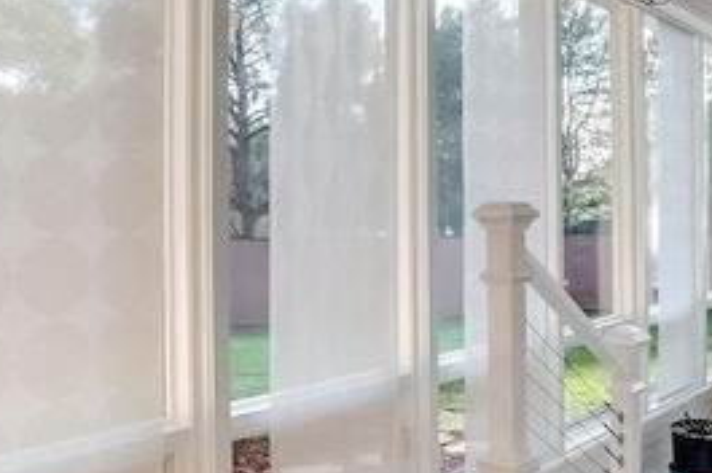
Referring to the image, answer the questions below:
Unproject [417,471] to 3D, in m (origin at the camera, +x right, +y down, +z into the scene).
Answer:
(0.23, 0.81, 2.93)

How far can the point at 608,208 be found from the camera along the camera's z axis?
4.04 m

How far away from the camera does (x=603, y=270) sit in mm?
4008

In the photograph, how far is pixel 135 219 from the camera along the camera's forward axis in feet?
7.07

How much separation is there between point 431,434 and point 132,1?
5.58 feet

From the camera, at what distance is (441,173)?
3.03 m

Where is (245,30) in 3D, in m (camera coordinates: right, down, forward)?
(-0.30, -0.58, 2.42)

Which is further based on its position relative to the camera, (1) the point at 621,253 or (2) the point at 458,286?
(1) the point at 621,253

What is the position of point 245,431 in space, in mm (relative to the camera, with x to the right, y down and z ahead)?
(-296, 549, 2472)

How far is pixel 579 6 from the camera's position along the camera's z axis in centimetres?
386

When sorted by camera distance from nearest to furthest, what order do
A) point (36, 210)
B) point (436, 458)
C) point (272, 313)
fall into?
point (36, 210) < point (272, 313) < point (436, 458)

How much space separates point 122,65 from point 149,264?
0.48 metres

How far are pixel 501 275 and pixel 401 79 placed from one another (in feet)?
2.76

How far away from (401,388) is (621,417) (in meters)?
0.82

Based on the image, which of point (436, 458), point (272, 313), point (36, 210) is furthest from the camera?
point (436, 458)

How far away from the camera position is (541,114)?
349 cm

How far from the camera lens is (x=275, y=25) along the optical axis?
2.47 metres

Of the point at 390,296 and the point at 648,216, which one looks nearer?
the point at 390,296

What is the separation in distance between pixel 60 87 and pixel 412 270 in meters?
1.34

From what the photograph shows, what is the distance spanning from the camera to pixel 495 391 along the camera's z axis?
98.3 inches

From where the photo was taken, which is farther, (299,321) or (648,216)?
(648,216)

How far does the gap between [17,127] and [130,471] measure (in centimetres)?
85

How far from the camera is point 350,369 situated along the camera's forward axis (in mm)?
2693
